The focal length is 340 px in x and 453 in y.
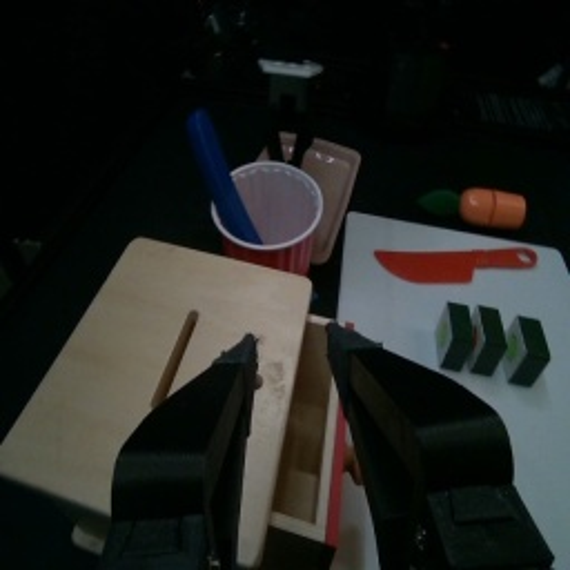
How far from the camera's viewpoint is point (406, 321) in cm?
36.1

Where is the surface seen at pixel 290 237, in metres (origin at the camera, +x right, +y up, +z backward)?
(0.005, 0.042, -0.354)

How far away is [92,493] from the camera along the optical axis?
16.9 centimetres

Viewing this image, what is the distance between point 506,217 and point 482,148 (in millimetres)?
177

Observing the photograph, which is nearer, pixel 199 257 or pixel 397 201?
pixel 199 257

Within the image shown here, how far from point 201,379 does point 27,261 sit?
0.390 metres

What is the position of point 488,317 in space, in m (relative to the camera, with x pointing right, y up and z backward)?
(0.189, -0.018, -0.317)

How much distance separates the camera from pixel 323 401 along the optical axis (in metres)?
0.288

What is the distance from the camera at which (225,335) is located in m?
0.222

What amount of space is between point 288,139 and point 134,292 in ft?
1.245

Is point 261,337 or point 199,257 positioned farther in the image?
point 199,257

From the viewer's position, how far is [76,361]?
0.209m

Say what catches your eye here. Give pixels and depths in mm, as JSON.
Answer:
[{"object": "wooden box", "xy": [159, 368], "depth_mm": 207}, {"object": "blue knife", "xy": [205, 159], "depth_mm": 282}, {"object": "sushi roll", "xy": [490, 341], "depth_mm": 303}]

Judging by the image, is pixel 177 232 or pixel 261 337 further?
pixel 177 232

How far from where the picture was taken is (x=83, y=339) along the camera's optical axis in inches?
8.56

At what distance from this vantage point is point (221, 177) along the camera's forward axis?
0.949ft

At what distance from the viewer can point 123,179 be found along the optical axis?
1.640 ft

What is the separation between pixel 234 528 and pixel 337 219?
0.370 m
